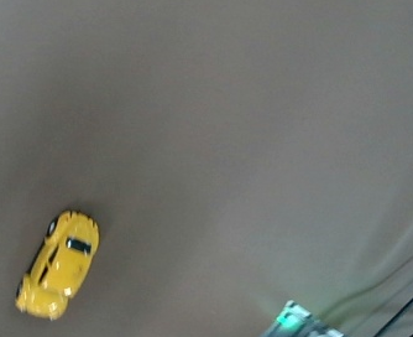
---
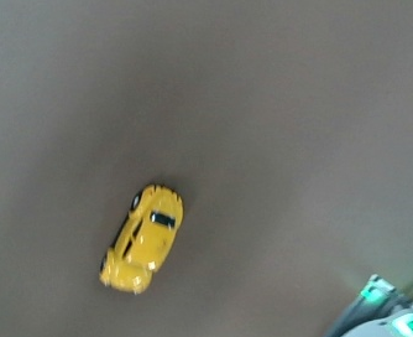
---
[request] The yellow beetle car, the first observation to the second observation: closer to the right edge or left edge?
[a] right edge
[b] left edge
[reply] [a] right edge
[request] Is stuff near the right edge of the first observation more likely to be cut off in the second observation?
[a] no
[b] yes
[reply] [b] yes
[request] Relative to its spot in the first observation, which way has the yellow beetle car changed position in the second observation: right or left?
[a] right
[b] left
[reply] [a] right
